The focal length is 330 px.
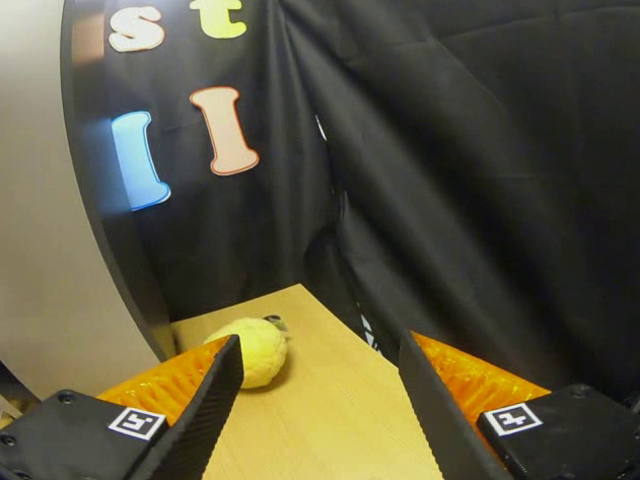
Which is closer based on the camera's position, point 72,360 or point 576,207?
point 72,360

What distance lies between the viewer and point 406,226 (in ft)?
2.658

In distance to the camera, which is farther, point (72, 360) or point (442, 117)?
point (442, 117)

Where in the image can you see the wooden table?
(297, 459)

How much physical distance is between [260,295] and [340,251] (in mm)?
322

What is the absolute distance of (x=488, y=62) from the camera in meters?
0.497

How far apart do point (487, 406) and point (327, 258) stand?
1.030 meters

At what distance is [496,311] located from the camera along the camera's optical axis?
660mm

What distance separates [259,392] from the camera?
588 millimetres

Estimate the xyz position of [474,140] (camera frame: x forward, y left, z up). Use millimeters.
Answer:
(594, -328, 229)

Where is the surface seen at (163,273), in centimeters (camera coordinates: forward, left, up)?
(83.2, 43.8, -11.7)

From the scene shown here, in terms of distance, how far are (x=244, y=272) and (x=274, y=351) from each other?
443mm

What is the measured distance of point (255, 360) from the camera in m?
0.559

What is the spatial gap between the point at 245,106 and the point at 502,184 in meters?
0.794

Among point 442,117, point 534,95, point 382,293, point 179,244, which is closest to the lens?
point 534,95

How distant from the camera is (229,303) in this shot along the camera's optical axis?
0.963 metres

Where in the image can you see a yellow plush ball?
(249, 350)

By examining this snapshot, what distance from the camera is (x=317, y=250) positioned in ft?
3.600

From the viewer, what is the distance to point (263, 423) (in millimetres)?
506
